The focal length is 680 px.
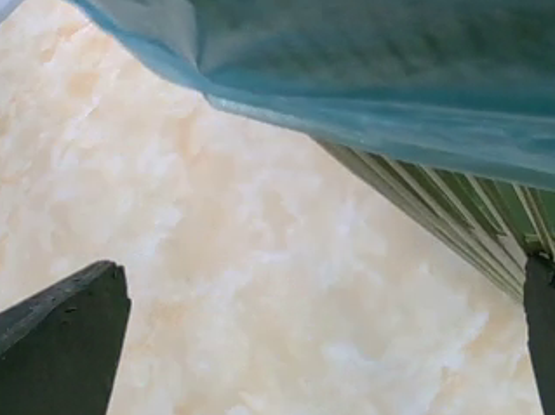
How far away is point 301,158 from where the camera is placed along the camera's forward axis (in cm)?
39.1

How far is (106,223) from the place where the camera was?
0.44 metres

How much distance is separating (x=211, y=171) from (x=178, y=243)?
0.158 ft

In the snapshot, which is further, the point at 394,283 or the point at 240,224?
the point at 240,224

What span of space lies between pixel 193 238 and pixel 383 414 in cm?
15.2

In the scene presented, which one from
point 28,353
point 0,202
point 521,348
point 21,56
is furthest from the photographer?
point 21,56

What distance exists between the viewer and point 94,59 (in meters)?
0.49

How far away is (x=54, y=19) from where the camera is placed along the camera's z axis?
52.6cm

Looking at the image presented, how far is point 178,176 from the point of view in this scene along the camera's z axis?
0.43 metres

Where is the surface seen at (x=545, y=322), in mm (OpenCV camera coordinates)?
(52, 22, 130)

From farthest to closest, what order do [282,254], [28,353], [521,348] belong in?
[282,254] → [521,348] → [28,353]

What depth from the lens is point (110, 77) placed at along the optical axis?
0.48 metres

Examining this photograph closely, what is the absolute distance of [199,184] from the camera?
0.42 m

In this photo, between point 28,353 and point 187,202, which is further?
point 187,202

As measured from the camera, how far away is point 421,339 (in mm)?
329

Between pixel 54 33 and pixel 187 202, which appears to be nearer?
pixel 187 202

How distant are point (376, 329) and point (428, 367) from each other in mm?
32

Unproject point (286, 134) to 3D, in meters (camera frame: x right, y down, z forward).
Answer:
(0.005, -0.043, 0.401)

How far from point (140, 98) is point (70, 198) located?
0.08 meters

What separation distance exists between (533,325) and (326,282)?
224mm

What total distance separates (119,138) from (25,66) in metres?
0.12

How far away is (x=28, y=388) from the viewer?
10.4 cm

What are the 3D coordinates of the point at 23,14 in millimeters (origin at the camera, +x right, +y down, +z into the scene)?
(-201, -154, 545)
